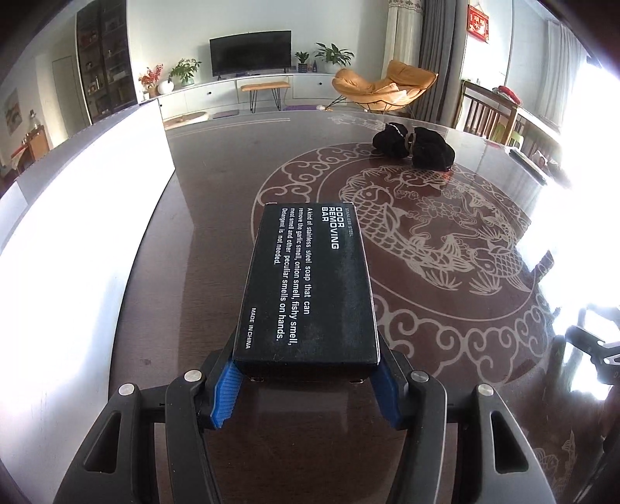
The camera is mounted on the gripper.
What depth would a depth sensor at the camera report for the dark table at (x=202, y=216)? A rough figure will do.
About 8in.
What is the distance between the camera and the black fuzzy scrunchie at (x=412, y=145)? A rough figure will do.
10in or so.
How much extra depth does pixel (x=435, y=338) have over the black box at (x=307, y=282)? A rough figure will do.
It's 1in deeper.
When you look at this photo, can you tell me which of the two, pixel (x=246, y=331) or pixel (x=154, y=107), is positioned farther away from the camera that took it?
Pixel (x=154, y=107) is further.
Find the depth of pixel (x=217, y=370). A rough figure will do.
It's 3in away.
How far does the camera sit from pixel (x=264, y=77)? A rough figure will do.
Pixel (x=264, y=77) sits about 78in away.
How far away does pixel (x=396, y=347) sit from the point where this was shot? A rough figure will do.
Estimated at 5in.
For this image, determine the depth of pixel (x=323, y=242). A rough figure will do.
About 5in.
